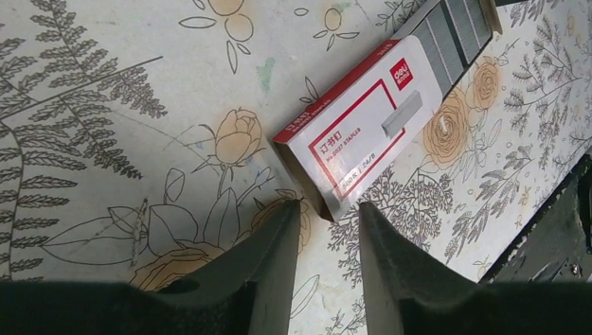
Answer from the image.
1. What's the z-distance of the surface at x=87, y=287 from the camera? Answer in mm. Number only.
35
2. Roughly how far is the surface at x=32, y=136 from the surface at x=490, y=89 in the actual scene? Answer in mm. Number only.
212
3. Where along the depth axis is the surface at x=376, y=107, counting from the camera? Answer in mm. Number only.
153
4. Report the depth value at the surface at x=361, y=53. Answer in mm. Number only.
160
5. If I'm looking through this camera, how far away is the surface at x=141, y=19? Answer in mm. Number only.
114
